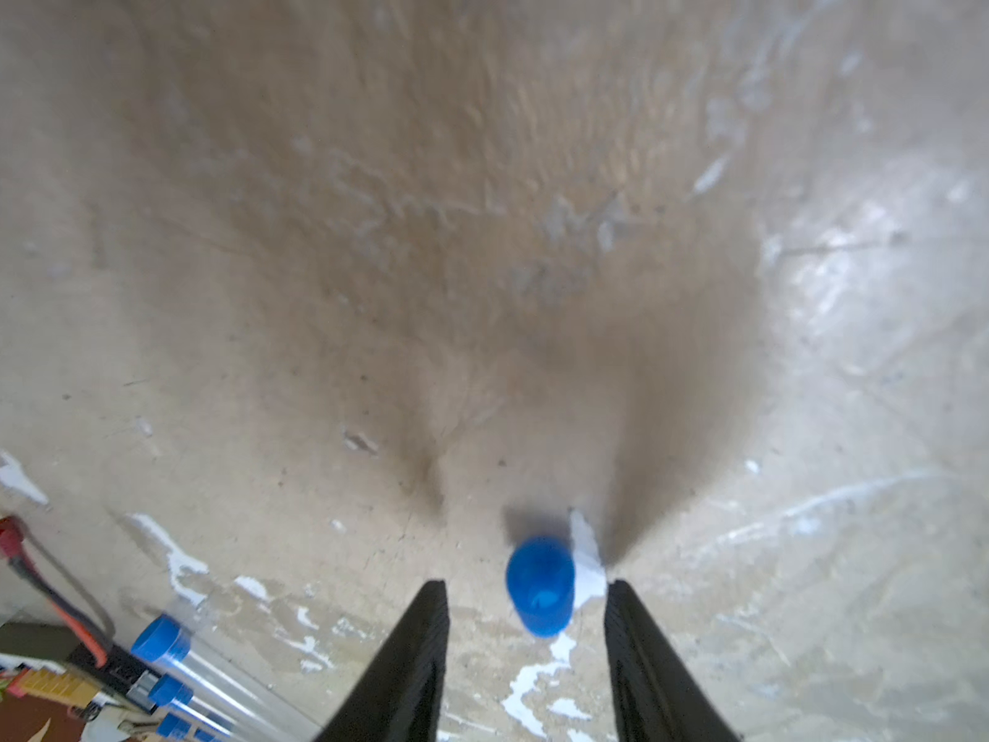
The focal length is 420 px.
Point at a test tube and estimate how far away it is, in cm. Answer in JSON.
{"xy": [235, 697], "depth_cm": 26.4}
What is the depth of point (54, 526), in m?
0.18
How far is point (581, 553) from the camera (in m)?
0.10
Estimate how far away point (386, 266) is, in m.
0.07
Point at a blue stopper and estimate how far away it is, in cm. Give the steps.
Location: (541, 570)
Edge pixels: (507, 587), (573, 587)
Apparent size = 573 - 507 = 66 px
Physical size ≈ 1.6 cm
Distance from the camera = focal length · physical size / apparent size = 420 · 1.6 / 66 = 10.2 cm
